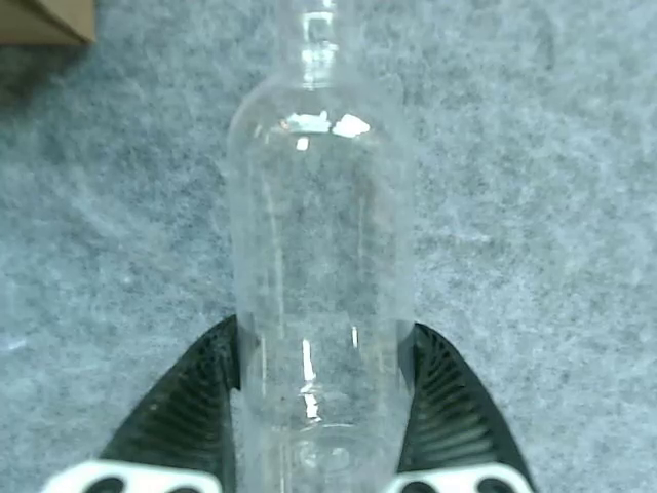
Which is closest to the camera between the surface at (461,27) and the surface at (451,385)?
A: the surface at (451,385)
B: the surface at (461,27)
A
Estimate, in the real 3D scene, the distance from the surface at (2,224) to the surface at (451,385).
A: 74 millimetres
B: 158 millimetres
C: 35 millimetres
B
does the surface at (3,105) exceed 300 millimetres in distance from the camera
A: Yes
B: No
B
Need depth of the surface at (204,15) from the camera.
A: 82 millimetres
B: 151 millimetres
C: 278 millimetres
B
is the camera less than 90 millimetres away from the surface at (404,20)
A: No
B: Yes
A
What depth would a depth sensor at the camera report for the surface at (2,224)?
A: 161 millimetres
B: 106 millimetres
A
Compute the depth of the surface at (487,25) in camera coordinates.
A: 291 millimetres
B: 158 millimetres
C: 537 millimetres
B
